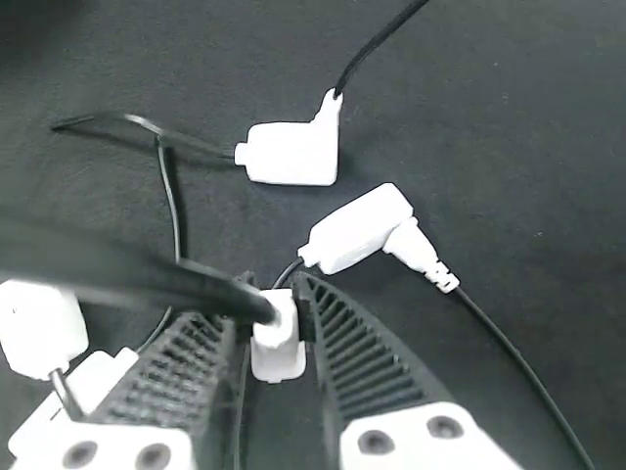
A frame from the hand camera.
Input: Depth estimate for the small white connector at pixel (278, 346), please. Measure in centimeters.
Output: 11.5 centimeters
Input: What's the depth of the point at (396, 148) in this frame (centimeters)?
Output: 25.6 centimeters
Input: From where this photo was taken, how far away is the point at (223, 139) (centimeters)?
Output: 26.6 centimeters
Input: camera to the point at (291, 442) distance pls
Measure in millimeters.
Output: 194 millimeters
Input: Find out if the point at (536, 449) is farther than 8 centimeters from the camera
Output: Yep
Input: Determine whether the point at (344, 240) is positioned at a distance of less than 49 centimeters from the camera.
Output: Yep
